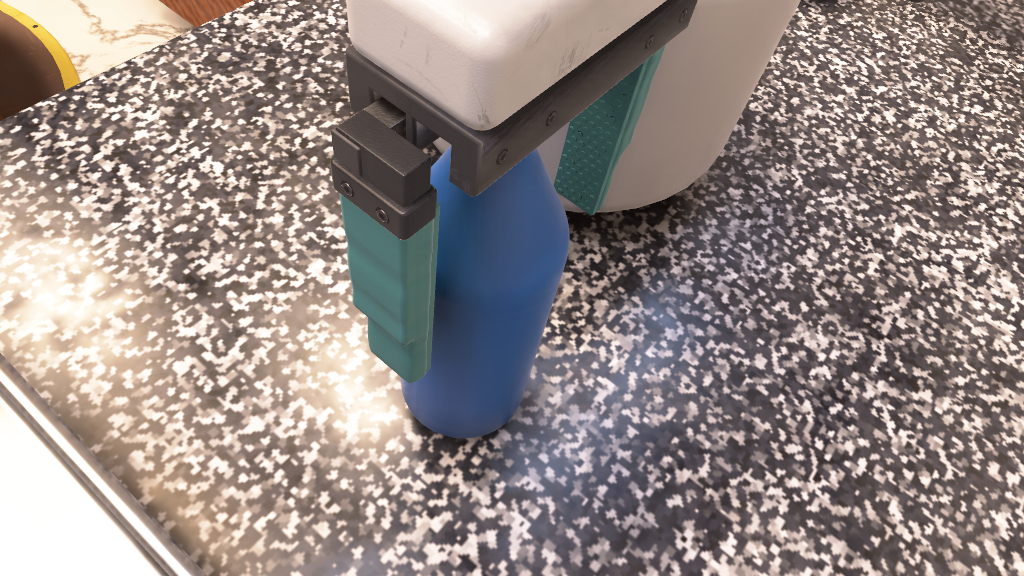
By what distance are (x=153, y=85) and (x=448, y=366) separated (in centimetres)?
34.9

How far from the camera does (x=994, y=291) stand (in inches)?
18.96

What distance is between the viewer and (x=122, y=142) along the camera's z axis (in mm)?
459

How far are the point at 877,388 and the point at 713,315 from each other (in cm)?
10.8

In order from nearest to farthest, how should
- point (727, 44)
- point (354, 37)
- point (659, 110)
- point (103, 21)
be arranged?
point (354, 37)
point (727, 44)
point (659, 110)
point (103, 21)

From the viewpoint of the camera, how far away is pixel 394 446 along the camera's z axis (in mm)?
366

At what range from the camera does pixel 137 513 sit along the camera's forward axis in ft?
0.906

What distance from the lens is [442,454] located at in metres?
0.366

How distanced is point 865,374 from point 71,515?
17.39 inches

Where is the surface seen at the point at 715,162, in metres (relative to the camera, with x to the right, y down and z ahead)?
(0.155, -0.096, 0.520)

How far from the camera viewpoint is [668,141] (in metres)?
0.389

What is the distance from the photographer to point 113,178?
17.39 inches

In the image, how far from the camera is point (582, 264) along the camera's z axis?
0.450m

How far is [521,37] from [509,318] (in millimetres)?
140

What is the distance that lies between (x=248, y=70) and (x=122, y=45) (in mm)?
1609

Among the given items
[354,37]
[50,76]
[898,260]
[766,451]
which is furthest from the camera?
[50,76]

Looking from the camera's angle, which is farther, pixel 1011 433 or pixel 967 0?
pixel 967 0

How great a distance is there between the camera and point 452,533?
0.344 m

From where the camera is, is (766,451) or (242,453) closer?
(242,453)

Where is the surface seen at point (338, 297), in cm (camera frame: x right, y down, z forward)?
(-10.5, 0.6, 41.3)

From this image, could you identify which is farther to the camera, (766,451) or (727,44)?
(766,451)

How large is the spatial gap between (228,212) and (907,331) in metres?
0.451

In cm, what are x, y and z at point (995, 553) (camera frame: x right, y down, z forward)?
(26.5, 14.5, 37.4)
